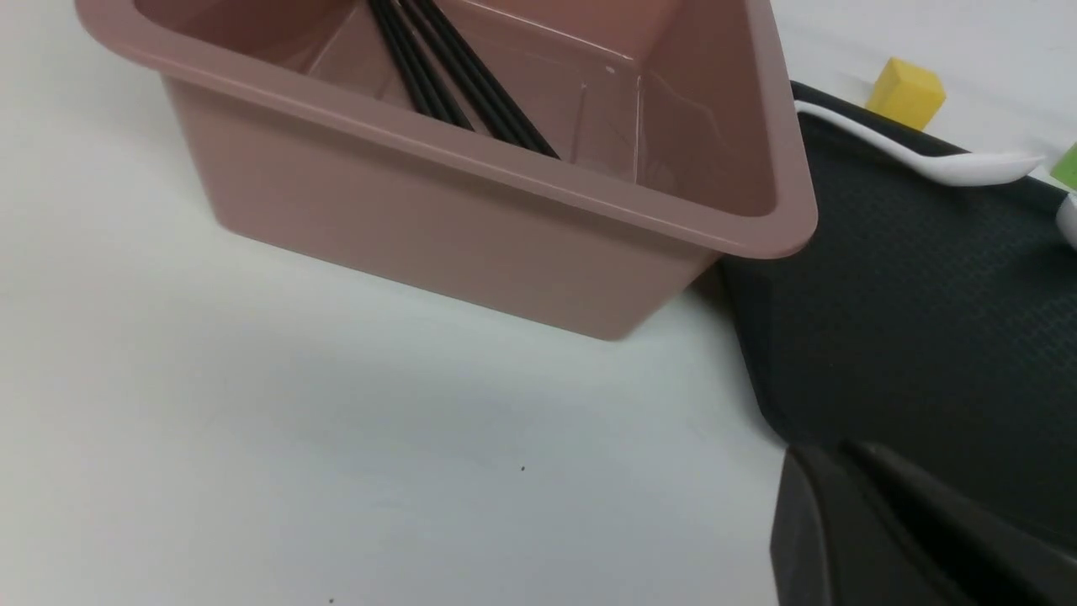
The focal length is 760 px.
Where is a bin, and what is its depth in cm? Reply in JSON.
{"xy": [471, 219], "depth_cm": 24.7}
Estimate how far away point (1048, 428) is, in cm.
34.7
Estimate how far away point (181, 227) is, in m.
0.277
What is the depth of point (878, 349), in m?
0.348
